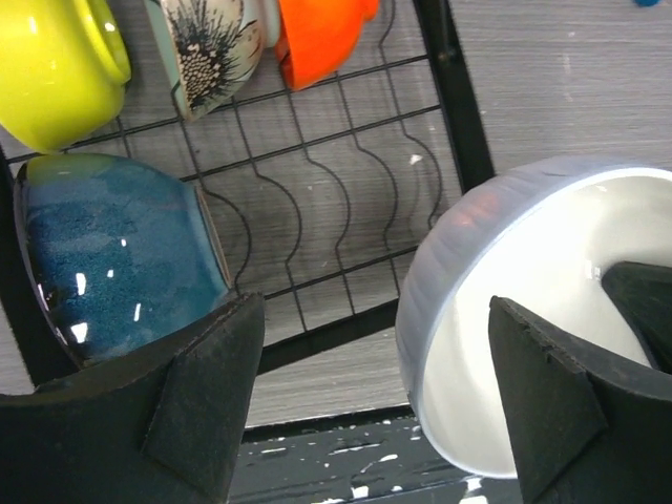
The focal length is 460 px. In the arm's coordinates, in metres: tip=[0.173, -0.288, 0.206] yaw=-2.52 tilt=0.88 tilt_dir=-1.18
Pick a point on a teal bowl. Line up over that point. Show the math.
Teal bowl: at (117, 253)
Where the gripper would land: (309, 272)
Error right in the picture ≈ -0.095 m
Error up in the picture ≈ 0.017 m
Picture right, in the arm's axes = (cos(yaw), sin(yaw)) = (cos(-2.52), sin(-2.52)) = (-0.813, -0.582)
Picture up, in the arm's axes = (-sin(yaw), cos(yaw)) = (0.582, -0.813)
Move = error right * picture right + error up * picture up = -0.095 * (-0.813, -0.582) + 0.017 * (0.582, -0.813) = (0.087, 0.041) m
Goal = tip + move = (0.173, -0.288) + (0.087, 0.041) = (0.260, -0.247) m
Length of the move = sqrt(0.087^2 + 0.041^2) = 0.096 m
Lined up before moving (within 0.02 m)? 0.096 >= 0.02, so no
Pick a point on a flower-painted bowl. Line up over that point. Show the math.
Flower-painted bowl: at (205, 54)
Where the gripper would land: (309, 272)
Error right in the picture ≈ -0.061 m
Error up in the picture ≈ 0.111 m
Picture right, in the arm's axes = (cos(yaw), sin(yaw)) = (cos(-2.52), sin(-2.52)) = (-0.813, -0.582)
Picture up, in the arm's axes = (-sin(yaw), cos(yaw)) = (0.582, -0.813)
Move = error right * picture right + error up * picture up = -0.061 * (-0.813, -0.582) + 0.111 * (0.582, -0.813) = (0.114, -0.055) m
Goal = tip + move = (0.173, -0.288) + (0.114, -0.055) = (0.287, -0.343) m
Length of the move = sqrt(0.114^2 + (-0.055)^2) = 0.127 m
Lined up before moving (within 0.02 m)? 0.127 >= 0.02, so no
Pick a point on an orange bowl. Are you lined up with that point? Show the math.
Orange bowl: at (320, 36)
Where the gripper would land: (309, 272)
Error right in the picture ≈ -0.004 m
Error up in the picture ≈ 0.130 m
Picture right, in the arm's axes = (cos(yaw), sin(yaw)) = (cos(-2.52), sin(-2.52)) = (-0.813, -0.582)
Picture up, in the arm's axes = (-sin(yaw), cos(yaw)) = (0.582, -0.813)
Move = error right * picture right + error up * picture up = -0.004 * (-0.813, -0.582) + 0.130 * (0.582, -0.813) = (0.079, -0.103) m
Goal = tip + move = (0.173, -0.288) + (0.079, -0.103) = (0.252, -0.391) m
Length of the move = sqrt(0.079^2 + (-0.103)^2) = 0.130 m
Lined up (within 0.02 m)? 0.130 >= 0.02, so no
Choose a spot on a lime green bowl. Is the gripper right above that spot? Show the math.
Lime green bowl: at (33, 63)
Where the gripper would land: (309, 272)
Error right in the picture ≈ -0.132 m
Error up in the picture ≈ 0.101 m
Picture right, in the arm's axes = (cos(yaw), sin(yaw)) = (cos(-2.52), sin(-2.52)) = (-0.813, -0.582)
Picture up, in the arm's axes = (-sin(yaw), cos(yaw)) = (0.582, -0.813)
Move = error right * picture right + error up * picture up = -0.132 * (-0.813, -0.582) + 0.101 * (0.582, -0.813) = (0.166, -0.005) m
Goal = tip + move = (0.173, -0.288) + (0.166, -0.005) = (0.339, -0.293) m
Length of the move = sqrt(0.166^2 + (-0.005)^2) = 0.166 m
Lined up (within 0.02 m)? 0.166 >= 0.02, so no
